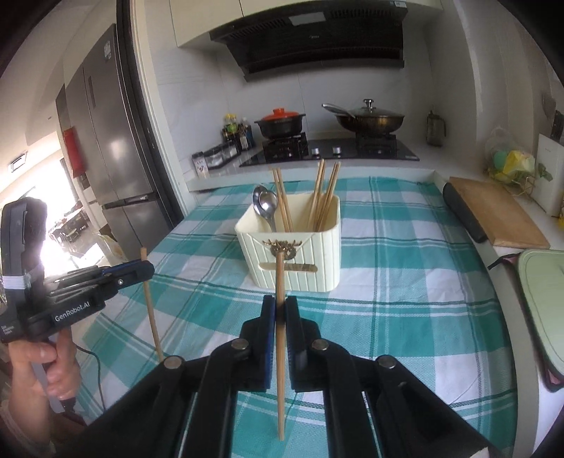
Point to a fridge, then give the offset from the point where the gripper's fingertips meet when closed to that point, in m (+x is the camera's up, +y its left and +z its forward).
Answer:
(113, 141), offset (0.590, 0.892, 0.685)

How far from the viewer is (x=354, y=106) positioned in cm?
97.7

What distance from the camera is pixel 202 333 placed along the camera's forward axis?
33.0cm

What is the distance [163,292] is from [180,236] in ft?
0.776

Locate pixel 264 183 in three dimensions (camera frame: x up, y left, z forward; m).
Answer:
(0.233, 0.054, 0.807)

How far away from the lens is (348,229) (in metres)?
0.484

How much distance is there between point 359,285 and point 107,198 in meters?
1.597

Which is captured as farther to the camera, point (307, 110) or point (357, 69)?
point (307, 110)

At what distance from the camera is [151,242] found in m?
1.217

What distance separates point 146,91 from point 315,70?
875 mm

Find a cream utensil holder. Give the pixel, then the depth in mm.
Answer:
[300,254], 317 mm

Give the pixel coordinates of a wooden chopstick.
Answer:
(151, 310)

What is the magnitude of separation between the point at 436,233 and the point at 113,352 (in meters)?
0.750

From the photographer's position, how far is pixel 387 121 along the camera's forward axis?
0.681m

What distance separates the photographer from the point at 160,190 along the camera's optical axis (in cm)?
90.0

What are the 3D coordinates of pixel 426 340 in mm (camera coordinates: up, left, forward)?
(-139, -214, 237)

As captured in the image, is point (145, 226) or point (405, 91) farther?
point (145, 226)

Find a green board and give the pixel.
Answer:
[545,299]

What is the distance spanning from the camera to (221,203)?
75.4 centimetres

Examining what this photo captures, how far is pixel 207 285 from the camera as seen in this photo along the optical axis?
42.4cm

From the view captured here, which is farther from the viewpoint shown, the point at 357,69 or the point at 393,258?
the point at 357,69
